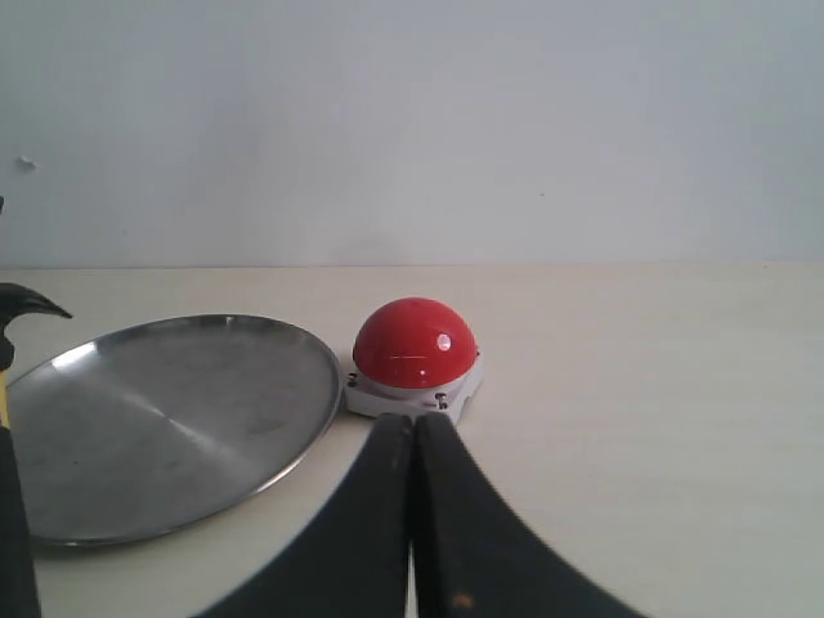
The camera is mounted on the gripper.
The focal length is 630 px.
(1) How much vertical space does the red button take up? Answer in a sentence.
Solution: Its top is 0.076 metres up.
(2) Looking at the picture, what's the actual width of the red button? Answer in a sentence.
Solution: I'd say 0.089 metres.
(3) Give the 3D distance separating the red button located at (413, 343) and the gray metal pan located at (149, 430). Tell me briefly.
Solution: Looks like 0.207 metres.
